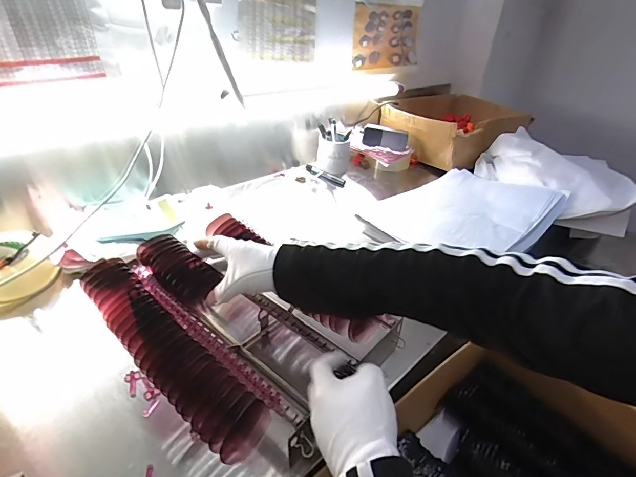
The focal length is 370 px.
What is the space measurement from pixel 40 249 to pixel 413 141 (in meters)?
0.91

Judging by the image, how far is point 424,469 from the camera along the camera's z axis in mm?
491

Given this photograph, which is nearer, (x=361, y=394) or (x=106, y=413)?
(x=361, y=394)

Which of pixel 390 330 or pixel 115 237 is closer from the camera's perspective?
pixel 390 330

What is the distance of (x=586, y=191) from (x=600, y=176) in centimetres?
8.9

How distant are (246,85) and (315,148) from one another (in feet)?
0.94

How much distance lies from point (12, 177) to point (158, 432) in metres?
0.54

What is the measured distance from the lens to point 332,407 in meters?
0.33

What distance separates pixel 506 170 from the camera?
3.154ft

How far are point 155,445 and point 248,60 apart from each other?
71.6cm

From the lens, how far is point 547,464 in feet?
1.68

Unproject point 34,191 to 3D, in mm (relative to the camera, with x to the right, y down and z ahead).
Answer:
(-500, -87, 702)

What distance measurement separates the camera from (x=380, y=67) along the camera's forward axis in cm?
106.4

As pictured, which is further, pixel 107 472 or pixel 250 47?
pixel 250 47

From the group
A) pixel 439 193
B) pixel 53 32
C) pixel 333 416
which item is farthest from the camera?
pixel 439 193

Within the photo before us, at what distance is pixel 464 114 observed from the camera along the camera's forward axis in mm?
1320

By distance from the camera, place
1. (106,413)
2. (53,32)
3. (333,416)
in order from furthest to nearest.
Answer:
(53,32), (106,413), (333,416)

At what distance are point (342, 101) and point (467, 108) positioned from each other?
0.54 meters

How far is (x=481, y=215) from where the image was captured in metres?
0.83

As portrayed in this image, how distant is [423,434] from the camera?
1.895ft

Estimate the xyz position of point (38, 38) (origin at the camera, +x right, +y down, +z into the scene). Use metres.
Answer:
(-0.405, -0.294, 0.564)

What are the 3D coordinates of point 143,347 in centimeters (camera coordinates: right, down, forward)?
(-18.0, 11.2, 41.1)

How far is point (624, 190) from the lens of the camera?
79.9cm
